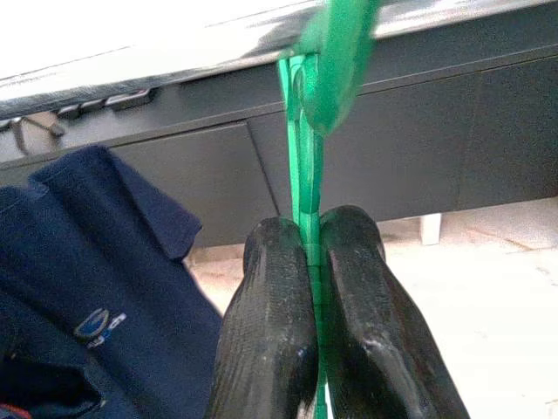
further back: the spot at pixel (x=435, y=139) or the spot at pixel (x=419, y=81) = the spot at pixel (x=435, y=139)
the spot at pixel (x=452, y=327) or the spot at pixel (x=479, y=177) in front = the spot at pixel (x=479, y=177)
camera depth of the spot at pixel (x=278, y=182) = 69.1 centimetres
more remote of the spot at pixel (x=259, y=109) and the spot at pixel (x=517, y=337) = the spot at pixel (x=517, y=337)
